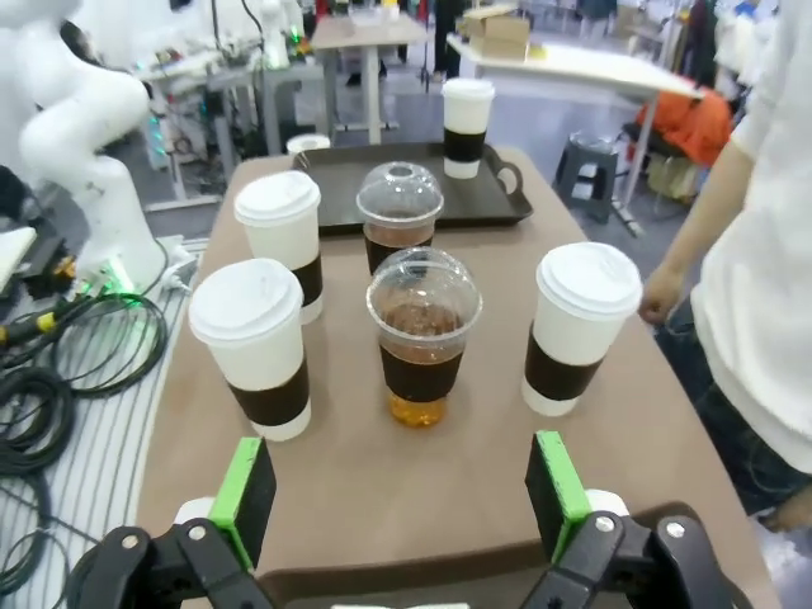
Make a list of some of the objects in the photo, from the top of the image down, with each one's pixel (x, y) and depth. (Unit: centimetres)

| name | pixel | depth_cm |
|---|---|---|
| cardboard box | [492, 31] | 151.9 |
| white table | [333, 34] | 208.7 |
| white table | [627, 75] | 171.8 |
| white paper cup | [467, 103] | 68.9 |
| orange jacket | [700, 128] | 218.7 |
| white paper cup | [297, 145] | 193.9 |
| gray plastic stool | [580, 150] | 218.4 |
| black serving tray | [495, 197] | 75.6 |
| clear plastic cup | [400, 204] | 43.5 |
| white paper cup | [277, 212] | 41.8 |
| white paper cup | [588, 291] | 33.4 |
| clear plastic cup | [424, 303] | 33.6 |
| white paper cup | [246, 314] | 31.1 |

